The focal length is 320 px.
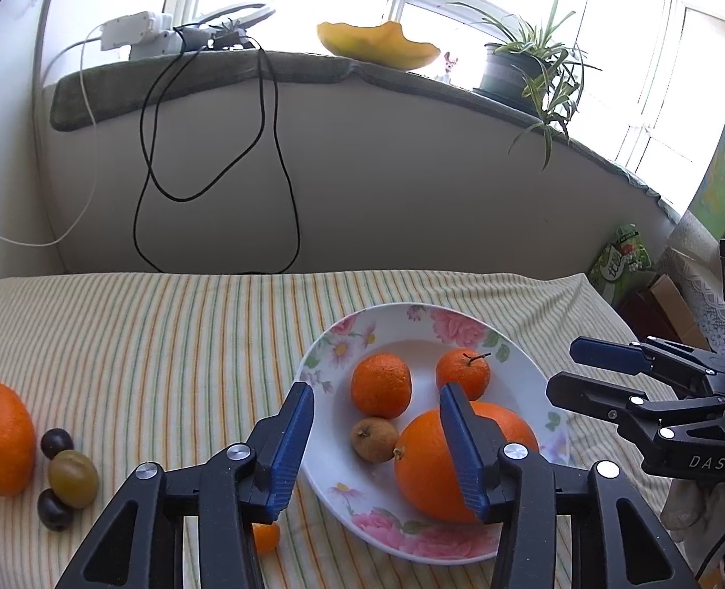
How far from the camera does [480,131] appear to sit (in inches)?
16.56

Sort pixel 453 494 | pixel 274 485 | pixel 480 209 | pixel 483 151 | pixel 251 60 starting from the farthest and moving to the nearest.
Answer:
pixel 480 209, pixel 483 151, pixel 251 60, pixel 453 494, pixel 274 485

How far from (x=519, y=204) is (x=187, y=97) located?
21.90 inches

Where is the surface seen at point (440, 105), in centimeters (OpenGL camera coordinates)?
(10.5, 26.4, -38.5)

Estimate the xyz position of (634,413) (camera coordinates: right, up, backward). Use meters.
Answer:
(0.120, -0.052, -0.097)

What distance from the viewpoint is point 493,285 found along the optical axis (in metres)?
0.334

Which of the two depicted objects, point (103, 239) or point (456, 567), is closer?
point (456, 567)

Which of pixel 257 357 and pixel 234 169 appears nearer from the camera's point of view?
pixel 257 357

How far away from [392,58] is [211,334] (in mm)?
391

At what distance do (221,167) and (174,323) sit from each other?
0.246 metres

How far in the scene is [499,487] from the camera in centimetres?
6.1

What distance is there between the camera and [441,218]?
51.4 centimetres

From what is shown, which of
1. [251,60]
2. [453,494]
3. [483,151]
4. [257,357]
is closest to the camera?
[453,494]

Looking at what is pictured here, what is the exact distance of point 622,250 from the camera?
612 millimetres

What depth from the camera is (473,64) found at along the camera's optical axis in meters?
0.925

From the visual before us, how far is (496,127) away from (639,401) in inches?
17.67

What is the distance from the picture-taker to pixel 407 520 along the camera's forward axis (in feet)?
0.425

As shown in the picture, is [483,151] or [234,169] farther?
[483,151]

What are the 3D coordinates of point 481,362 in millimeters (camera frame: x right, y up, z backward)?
(78, -45, -199)

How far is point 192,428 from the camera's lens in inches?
6.39

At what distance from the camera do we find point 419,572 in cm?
11.9

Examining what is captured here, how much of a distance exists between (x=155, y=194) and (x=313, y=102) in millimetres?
243
